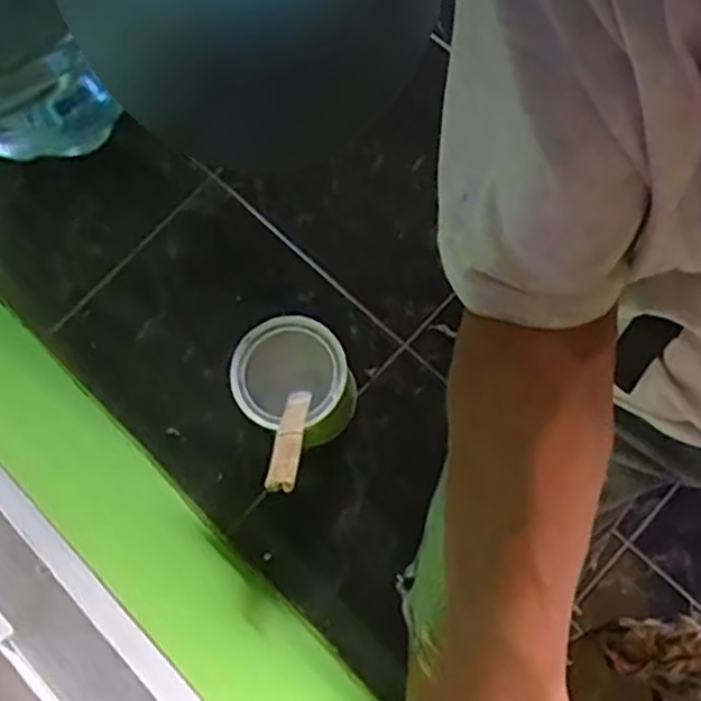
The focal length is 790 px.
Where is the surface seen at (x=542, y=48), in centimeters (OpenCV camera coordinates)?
(6.4, -10.1, 26.3)

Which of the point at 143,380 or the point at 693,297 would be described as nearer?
the point at 693,297

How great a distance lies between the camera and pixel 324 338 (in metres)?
0.738

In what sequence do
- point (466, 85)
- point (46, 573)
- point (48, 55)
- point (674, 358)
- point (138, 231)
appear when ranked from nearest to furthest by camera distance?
point (466, 85), point (46, 573), point (674, 358), point (48, 55), point (138, 231)

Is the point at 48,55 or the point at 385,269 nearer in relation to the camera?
the point at 48,55

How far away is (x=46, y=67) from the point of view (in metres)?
0.776

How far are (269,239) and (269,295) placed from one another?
0.060 metres

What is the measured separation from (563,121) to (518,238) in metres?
0.057

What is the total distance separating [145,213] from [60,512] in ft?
1.310

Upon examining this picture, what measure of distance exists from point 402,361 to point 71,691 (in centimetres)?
50.4

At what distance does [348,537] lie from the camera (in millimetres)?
790

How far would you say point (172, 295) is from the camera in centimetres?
79.8

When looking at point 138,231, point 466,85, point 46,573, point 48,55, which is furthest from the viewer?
point 138,231

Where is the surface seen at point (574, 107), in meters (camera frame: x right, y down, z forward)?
(0.077, -0.083, 0.268)

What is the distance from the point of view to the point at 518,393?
1.044 ft

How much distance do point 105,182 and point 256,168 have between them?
0.192m

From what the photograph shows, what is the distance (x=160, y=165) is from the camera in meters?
0.974

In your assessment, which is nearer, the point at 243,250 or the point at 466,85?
the point at 466,85

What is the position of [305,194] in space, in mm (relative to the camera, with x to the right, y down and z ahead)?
(-48, -168, 852)

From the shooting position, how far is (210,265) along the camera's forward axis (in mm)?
821

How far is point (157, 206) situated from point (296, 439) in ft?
1.626

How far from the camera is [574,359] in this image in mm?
332

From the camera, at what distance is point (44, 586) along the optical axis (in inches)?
16.01
